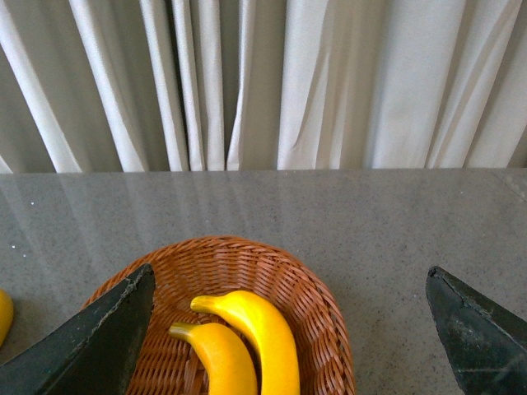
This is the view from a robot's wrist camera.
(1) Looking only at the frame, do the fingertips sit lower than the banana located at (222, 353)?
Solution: No
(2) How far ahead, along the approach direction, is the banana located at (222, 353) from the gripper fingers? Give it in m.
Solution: 0.098 meters
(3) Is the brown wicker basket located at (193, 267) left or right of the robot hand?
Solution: Left
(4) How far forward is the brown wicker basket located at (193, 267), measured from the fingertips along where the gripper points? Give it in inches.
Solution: 8.1 inches
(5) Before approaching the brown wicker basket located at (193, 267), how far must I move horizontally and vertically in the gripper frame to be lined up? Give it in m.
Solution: 0.088 meters to the left, then 0.180 meters down
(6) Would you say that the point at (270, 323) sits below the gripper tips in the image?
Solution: Yes
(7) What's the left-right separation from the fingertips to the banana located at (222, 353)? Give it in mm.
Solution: 43 millimeters to the left
